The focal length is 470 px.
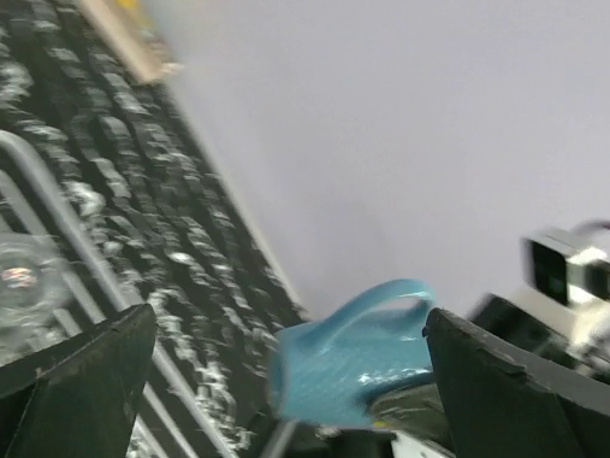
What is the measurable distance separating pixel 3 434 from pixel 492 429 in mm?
92

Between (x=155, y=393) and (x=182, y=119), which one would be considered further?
(x=182, y=119)

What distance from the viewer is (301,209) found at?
80.8 centimetres

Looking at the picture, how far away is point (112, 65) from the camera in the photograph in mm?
647

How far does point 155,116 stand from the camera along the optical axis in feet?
2.23

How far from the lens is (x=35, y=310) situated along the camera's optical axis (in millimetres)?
301

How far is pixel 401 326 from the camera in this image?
295 millimetres

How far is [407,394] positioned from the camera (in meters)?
0.28

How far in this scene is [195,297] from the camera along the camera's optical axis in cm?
59.3

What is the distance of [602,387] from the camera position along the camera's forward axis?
0.281 ft

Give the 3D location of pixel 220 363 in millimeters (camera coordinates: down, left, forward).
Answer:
(169, 106, 580)

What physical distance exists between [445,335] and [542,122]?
614 mm

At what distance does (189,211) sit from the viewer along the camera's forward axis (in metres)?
0.66

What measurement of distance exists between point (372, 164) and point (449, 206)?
135mm

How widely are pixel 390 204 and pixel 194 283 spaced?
337 millimetres

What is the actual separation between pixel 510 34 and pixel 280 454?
2.044 feet

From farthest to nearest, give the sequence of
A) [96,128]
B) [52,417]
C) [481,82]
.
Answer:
[481,82] > [96,128] > [52,417]

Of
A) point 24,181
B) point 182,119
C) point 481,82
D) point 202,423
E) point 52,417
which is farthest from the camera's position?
point 182,119

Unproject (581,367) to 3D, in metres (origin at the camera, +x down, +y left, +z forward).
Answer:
(0.090, -0.180, 0.301)

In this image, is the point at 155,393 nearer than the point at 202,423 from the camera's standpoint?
Yes

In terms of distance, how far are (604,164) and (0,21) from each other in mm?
762

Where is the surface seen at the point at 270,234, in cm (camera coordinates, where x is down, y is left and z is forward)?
(1.0, 6.0, 80.9)
